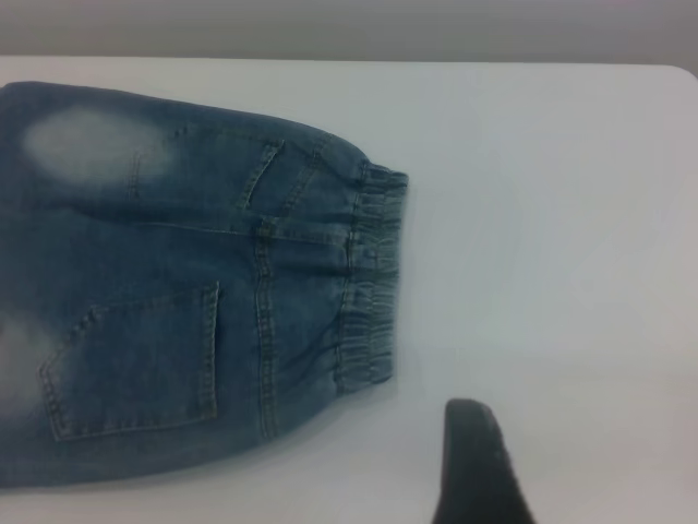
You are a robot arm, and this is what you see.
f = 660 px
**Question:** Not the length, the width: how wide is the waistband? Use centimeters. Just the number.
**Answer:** 4.0

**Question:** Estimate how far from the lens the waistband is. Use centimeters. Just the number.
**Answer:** 53.1

